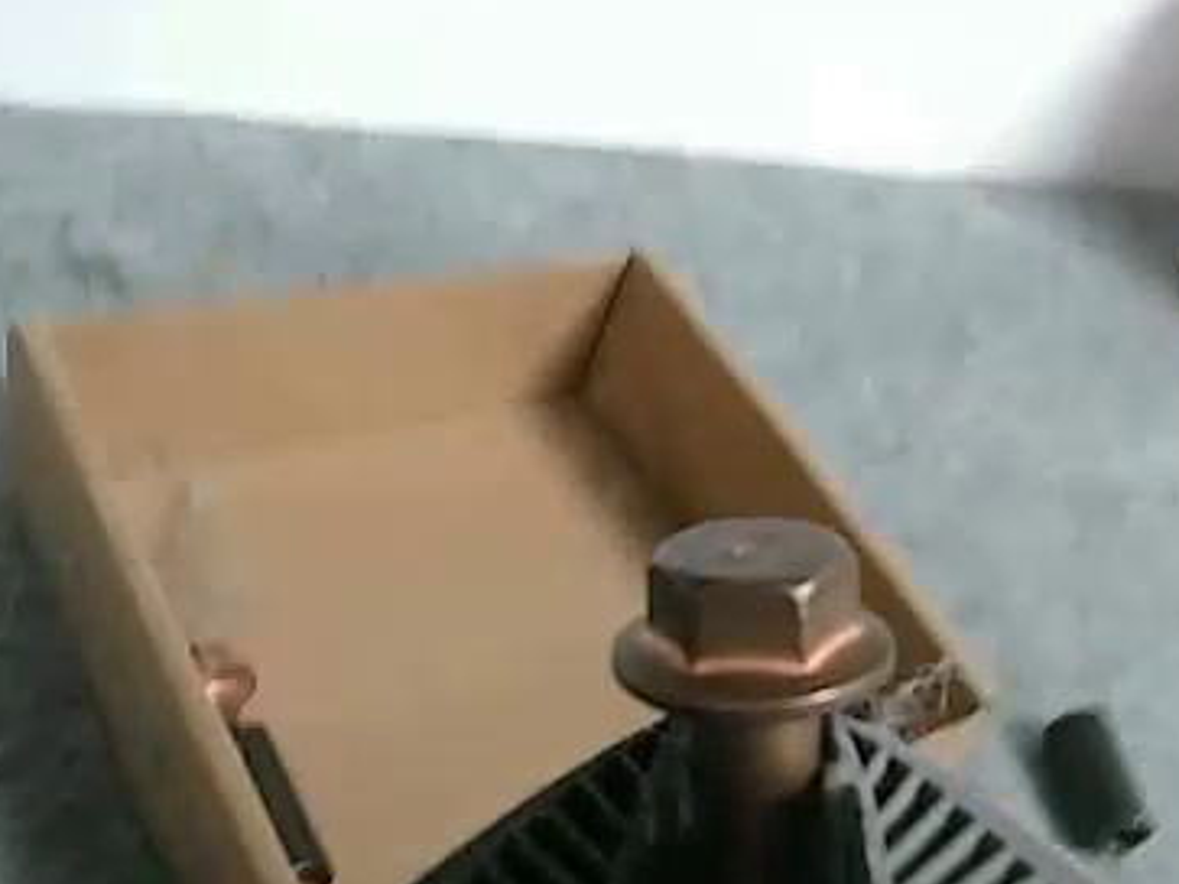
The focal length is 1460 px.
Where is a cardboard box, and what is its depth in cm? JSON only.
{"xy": [401, 492], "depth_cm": 36.5}
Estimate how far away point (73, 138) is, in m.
0.417
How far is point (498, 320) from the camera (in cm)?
37.0
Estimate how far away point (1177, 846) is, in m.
0.383
